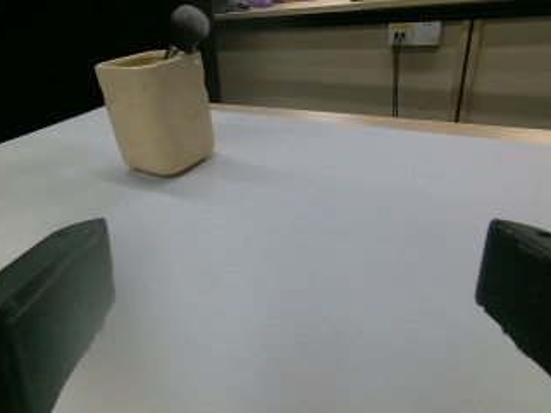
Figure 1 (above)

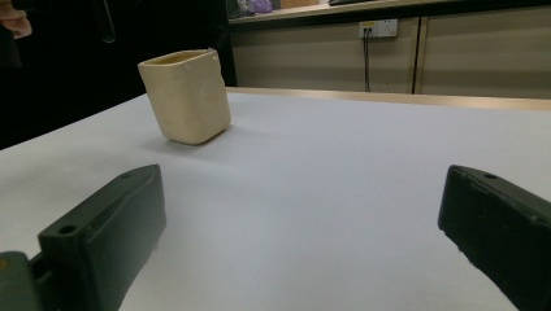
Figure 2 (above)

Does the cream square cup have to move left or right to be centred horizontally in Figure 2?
right
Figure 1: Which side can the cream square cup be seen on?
left
